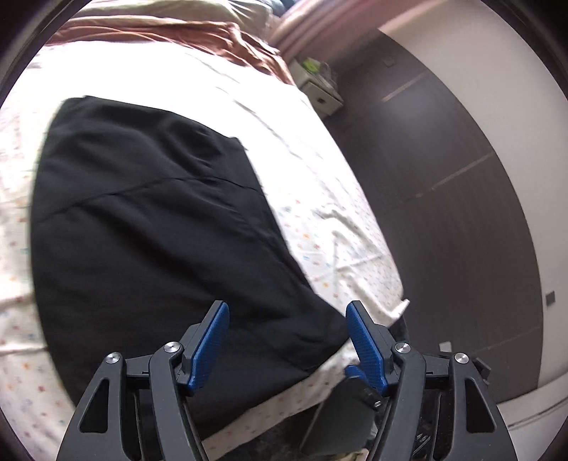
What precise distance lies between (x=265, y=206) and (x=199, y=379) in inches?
10.06

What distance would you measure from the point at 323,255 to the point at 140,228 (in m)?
0.28

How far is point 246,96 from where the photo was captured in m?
0.43

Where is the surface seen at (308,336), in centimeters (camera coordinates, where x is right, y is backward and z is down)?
(2.8, -25.2, 11.0)

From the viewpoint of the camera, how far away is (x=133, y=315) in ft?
0.48

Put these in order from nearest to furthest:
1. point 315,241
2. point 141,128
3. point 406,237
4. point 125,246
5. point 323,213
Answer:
point 125,246, point 141,128, point 315,241, point 323,213, point 406,237

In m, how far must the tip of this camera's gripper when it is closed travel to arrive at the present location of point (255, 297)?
0.11

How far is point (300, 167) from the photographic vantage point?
0.43 m

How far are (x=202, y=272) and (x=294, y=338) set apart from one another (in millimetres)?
128

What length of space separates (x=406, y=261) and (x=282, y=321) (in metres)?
1.31

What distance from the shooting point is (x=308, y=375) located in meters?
0.23

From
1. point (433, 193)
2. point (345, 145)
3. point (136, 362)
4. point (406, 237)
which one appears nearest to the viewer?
point (136, 362)

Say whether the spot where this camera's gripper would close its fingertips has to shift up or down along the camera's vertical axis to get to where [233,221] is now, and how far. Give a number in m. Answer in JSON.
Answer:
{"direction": "up", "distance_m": 0.065}

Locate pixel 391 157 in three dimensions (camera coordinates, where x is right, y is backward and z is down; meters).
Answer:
(0.699, -1.233, -0.595)

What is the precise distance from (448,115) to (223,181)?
4.842ft

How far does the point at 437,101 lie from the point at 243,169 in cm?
147.1

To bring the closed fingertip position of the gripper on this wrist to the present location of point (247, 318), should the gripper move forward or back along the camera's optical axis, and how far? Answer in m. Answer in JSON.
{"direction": "forward", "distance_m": 0.087}

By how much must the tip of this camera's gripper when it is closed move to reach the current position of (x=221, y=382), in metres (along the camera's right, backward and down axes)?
(-0.058, -0.037, 0.090)

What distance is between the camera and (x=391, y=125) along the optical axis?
1.18 meters

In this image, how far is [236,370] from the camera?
18.4 cm

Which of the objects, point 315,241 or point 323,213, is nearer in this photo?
point 315,241

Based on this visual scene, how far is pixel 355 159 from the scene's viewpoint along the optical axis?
1405 mm

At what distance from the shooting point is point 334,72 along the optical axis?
131.7cm

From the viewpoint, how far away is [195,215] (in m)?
0.22

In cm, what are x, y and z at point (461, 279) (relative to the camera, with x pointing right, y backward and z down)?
(110.9, -102.9, 20.6)

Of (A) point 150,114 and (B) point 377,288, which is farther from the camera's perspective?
(B) point 377,288

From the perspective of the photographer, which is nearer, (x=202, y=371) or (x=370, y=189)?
(x=202, y=371)
